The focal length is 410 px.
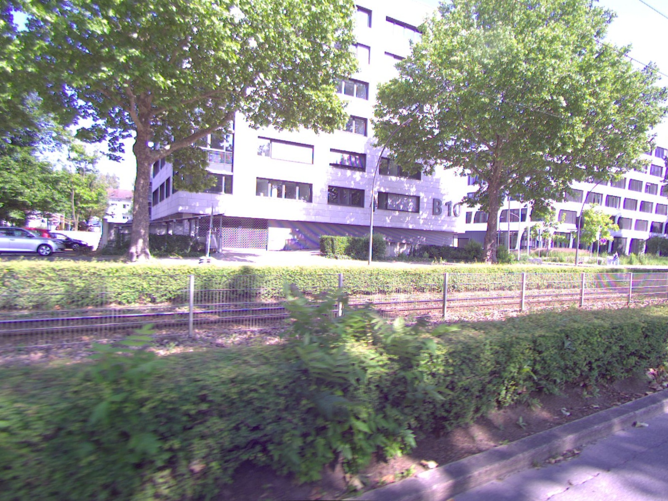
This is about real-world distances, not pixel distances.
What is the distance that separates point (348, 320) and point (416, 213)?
135 feet

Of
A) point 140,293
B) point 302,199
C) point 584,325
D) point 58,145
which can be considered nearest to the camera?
point 584,325

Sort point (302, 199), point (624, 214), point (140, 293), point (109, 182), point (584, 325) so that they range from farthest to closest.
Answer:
point (624, 214) > point (109, 182) > point (302, 199) > point (140, 293) > point (584, 325)

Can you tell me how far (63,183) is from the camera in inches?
1447

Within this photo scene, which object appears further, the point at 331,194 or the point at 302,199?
the point at 331,194

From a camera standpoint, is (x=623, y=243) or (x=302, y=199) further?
(x=623, y=243)

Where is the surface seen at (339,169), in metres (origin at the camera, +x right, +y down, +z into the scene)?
(0.47, -7.20, 38.13)

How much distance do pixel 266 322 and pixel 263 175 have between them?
28.5 m

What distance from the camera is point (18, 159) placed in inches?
1399

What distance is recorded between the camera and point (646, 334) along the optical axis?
4544 millimetres

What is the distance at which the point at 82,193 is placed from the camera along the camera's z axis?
1680 inches

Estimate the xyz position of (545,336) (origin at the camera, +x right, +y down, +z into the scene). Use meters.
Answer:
(1.88, 0.73, 3.65)

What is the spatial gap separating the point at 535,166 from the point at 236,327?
28081 mm

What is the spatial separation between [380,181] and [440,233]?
9821mm

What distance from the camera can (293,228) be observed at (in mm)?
36782

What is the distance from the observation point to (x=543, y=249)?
57687mm

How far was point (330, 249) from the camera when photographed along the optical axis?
2879 centimetres

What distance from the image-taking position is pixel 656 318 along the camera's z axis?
4.71m

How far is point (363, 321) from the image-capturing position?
306 cm

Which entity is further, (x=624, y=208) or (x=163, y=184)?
(x=624, y=208)

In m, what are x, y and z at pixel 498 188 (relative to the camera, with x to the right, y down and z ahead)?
(13.60, -4.92, 34.19)

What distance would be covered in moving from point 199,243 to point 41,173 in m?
21.3

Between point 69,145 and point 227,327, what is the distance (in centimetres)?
4498
